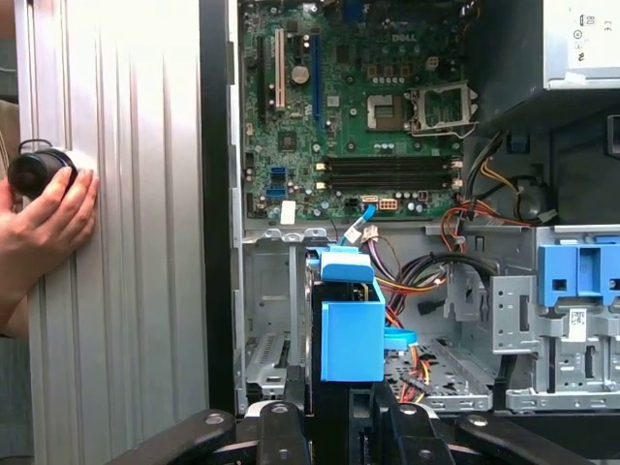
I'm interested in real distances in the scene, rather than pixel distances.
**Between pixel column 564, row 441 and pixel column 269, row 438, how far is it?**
12 in.

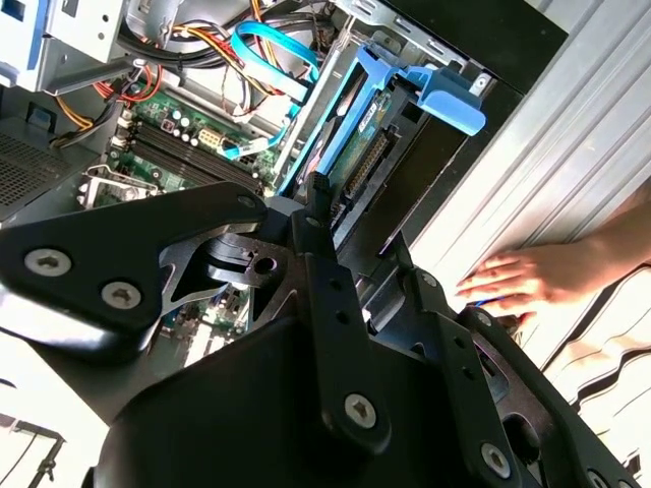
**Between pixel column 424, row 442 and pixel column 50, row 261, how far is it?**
3 in.

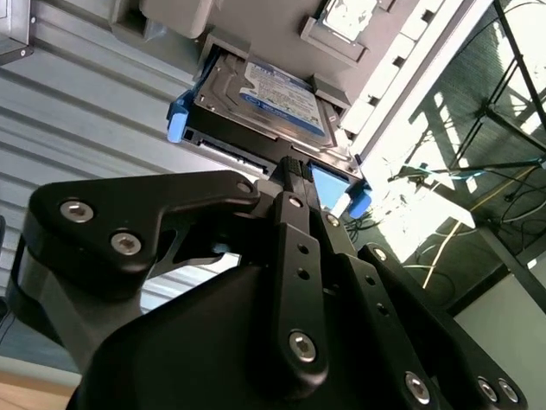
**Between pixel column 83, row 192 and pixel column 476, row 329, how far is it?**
78 in.

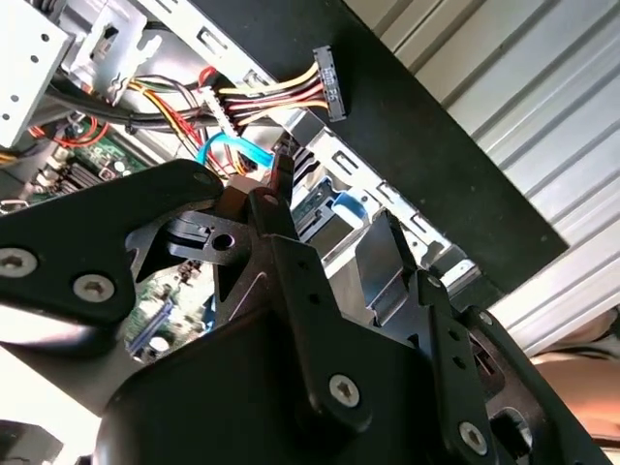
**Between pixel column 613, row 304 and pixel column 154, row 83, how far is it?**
19 in.

